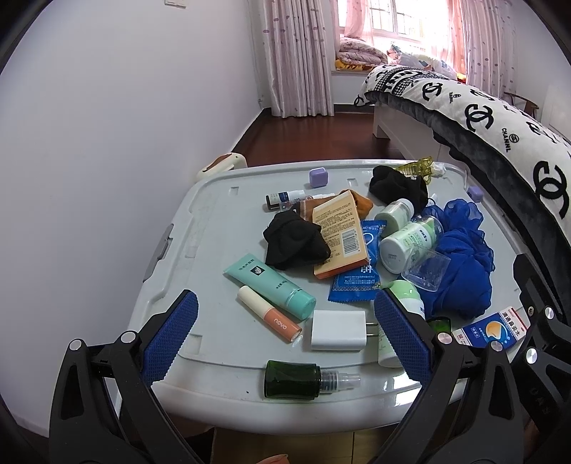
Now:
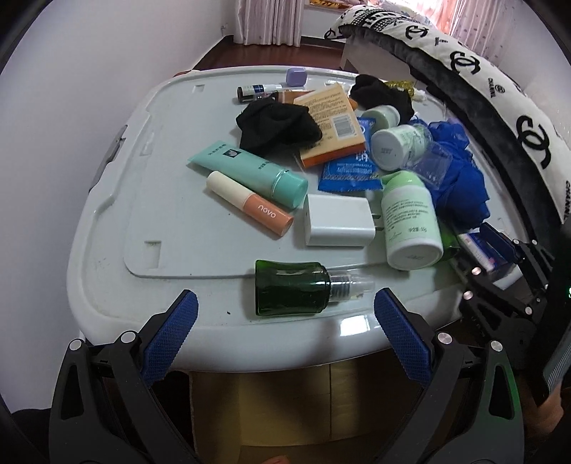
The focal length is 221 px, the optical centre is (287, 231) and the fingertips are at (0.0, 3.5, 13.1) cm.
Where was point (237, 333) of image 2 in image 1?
[251, 406]
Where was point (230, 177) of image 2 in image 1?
[255, 291]
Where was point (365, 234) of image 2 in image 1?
[357, 343]
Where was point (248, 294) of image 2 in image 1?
[262, 382]
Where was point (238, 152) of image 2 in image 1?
[262, 270]
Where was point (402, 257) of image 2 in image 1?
[392, 360]
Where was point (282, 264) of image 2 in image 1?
[287, 363]
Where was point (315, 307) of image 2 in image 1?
[309, 395]
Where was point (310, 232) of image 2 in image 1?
[311, 342]
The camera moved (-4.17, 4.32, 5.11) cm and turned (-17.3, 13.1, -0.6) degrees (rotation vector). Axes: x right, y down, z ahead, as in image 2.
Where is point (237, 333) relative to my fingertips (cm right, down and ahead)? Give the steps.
Match in image 1: (251, 406)
Lens distortion: too large to triangulate
Depth by eye ≈ 14.2 cm
Right of the camera ≈ -3.5 cm
Down from the camera ≈ 7.2 cm
From the fingertips = (right, down, depth) - fingertips = (-3.5, 7.2, 14.2) - (0.0, 3.5, 13.1) = (-3.5, 3.7, 1.1) cm
Between the fingers? no
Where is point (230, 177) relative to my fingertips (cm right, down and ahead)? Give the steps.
Match in image 1: (255, 291)
Lens distortion: too large to triangulate
Depth by eye ≈ 19.5 cm
Right of the camera ≈ -5.2 cm
Down from the camera ≈ -5.0 cm
From the fingertips = (right, down, depth) - fingertips = (-5.2, -5.0, 19.5) - (0.0, 3.5, 13.1) = (-5.2, -8.5, 6.4) cm
Between the fingers? no
